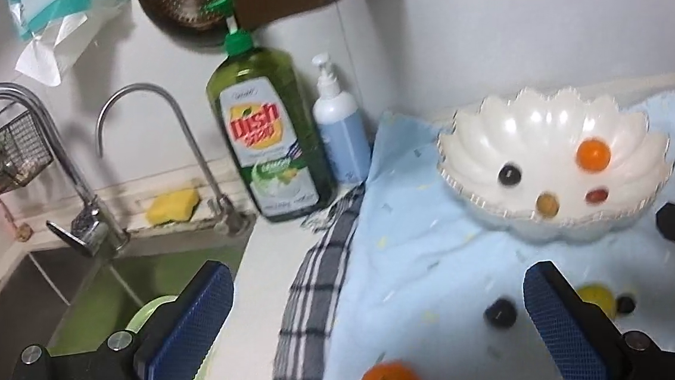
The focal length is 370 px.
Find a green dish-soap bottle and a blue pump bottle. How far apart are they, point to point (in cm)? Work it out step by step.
Green dish-soap bottle: at (266, 143), depth ~ 41.4 cm
Blue pump bottle: at (341, 131), depth ~ 45.6 cm
Difference in the image plane ~ 8.6 cm
Depth difference = 45.6 - 41.4 = 4.2 cm
Total distance = sqrt(difference in the image plane**2 + depth difference**2) = sqrt(8.6**2 + 4.2**2) = 9.6 cm
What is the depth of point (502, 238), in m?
0.361
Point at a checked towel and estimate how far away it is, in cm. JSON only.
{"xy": [311, 322], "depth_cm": 32.5}
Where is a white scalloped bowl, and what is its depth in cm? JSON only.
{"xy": [460, 143], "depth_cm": 45.8}
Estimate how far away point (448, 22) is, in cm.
45.9
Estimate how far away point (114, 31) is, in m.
0.437
